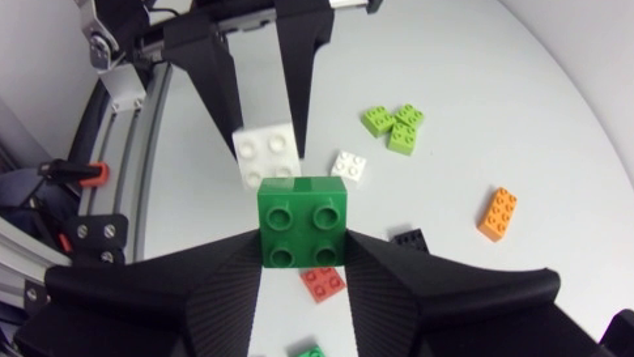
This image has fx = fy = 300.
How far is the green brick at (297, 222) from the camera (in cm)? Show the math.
Actual size ≈ 3.3 cm
Edges: (260, 223), (346, 221)
Size in pixels = √((346 - 260)² + (223 - 221)²) = 86 px
Distance from the camera = focal length · actual size / size in pixels = 300 · 3.3 / 86 = 11.5 cm
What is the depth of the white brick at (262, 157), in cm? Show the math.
Actual size ≈ 3.0 cm
Edges: (238, 162), (296, 150)
Size in pixels = √((296 - 238)² + (162 - 150)²) = 59 px
Distance from the camera = focal length · actual size / size in pixels = 300 · 3.0 / 59 = 15.3 cm
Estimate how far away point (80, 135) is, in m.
1.302
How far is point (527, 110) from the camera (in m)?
0.421
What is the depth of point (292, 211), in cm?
10.9
